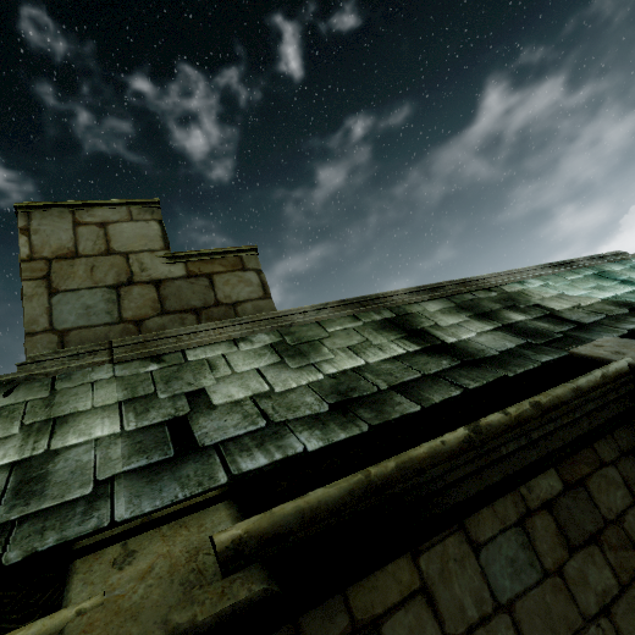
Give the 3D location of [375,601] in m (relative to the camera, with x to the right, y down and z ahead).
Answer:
(0.28, 1.35, 1.90)

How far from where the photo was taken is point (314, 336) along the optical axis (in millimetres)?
3746

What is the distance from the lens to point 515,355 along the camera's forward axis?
3352 millimetres

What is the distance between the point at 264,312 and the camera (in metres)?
4.31

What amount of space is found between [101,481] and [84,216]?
312cm

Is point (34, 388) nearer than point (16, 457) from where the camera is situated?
No

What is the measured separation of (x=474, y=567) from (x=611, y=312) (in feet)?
12.0

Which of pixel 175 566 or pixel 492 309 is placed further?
pixel 492 309

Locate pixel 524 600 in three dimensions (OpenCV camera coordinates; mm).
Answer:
(1122, 1524, 2101)

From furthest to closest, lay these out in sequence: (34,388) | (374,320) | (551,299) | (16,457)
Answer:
(551,299) > (374,320) > (34,388) > (16,457)

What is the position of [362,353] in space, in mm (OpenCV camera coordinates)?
(408, 321, 3490)

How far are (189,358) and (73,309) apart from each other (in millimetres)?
1306

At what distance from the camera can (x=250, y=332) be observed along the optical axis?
3.76 meters

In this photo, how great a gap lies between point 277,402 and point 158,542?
1.13 metres

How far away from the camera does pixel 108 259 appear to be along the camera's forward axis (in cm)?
408

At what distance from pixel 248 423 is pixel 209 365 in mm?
884

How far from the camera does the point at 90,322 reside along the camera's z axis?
3728 mm

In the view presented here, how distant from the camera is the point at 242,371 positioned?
3.22 metres

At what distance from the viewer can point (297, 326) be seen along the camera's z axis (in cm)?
391

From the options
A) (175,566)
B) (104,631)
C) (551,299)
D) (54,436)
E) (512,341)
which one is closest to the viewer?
(104,631)

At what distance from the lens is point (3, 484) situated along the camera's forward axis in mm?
2177

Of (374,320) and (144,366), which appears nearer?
(144,366)

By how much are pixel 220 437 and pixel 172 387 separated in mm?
758
